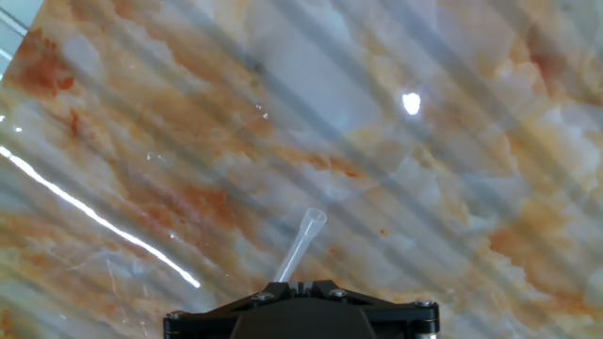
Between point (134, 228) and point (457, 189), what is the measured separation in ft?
0.79

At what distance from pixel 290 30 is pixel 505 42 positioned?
12.1cm

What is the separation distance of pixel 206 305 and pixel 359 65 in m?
0.24

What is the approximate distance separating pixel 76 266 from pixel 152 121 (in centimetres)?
15.8

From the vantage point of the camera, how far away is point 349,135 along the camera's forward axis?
0.902ft

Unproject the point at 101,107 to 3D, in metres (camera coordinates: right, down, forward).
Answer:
(-0.134, -0.045, 0.281)

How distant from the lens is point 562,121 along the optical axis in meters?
0.26

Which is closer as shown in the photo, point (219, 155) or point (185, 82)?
point (185, 82)

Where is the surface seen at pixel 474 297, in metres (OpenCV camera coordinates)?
(0.132, 0.094, 0.333)

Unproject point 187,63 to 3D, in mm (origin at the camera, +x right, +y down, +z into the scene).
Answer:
(-72, -69, 261)

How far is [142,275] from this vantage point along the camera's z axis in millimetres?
353

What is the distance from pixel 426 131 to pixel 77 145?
0.775 feet

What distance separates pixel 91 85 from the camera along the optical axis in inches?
10.77

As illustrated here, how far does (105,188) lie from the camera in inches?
12.31

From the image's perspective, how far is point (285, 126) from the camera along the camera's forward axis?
276mm

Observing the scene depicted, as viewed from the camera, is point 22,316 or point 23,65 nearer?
point 23,65

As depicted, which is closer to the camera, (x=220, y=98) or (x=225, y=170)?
(x=220, y=98)

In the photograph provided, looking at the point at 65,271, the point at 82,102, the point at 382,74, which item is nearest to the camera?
the point at 382,74

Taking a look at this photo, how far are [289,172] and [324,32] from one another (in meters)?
0.10

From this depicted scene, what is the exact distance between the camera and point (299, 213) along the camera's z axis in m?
0.31

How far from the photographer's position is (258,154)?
0.29m

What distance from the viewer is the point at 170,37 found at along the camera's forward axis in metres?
0.25

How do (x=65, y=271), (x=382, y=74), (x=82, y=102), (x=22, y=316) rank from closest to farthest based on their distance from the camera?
(x=382, y=74), (x=82, y=102), (x=65, y=271), (x=22, y=316)
